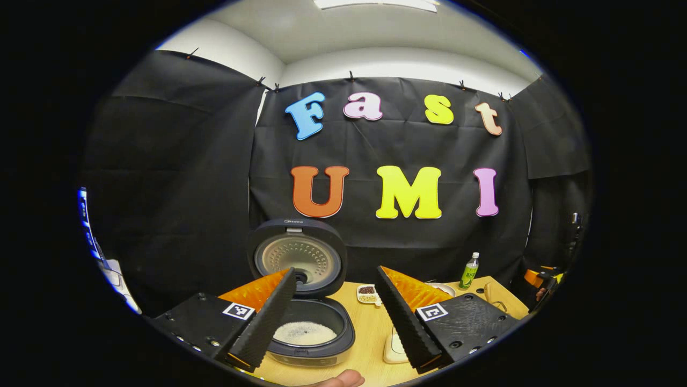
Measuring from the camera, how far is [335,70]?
1216 mm

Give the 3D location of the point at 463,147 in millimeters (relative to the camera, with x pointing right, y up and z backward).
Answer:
(701, 310, -775)

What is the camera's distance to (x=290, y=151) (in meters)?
0.96

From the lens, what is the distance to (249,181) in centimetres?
92.6

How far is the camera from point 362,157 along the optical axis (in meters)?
0.90

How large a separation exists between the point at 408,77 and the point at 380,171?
84.6cm

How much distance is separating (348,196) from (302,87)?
92.9 centimetres

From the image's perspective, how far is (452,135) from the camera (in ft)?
2.61

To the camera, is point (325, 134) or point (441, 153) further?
point (325, 134)

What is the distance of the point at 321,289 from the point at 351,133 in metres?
0.87

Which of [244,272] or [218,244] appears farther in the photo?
[244,272]

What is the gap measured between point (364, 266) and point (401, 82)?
130.1 centimetres

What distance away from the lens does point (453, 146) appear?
31.41 inches

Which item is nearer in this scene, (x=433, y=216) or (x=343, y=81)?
(x=433, y=216)

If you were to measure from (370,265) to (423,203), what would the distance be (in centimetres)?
46.1

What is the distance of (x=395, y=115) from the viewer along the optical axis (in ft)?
2.85

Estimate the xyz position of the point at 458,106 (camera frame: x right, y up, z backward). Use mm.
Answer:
(756, 649, -785)

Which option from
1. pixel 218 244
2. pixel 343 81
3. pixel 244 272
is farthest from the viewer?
pixel 343 81

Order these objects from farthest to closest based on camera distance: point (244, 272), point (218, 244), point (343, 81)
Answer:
point (343, 81)
point (244, 272)
point (218, 244)

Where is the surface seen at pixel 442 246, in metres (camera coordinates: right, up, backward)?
(0.531, -0.316, -0.764)

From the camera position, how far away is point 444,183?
2.624 ft

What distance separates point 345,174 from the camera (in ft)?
2.95

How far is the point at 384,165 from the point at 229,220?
3.013 feet
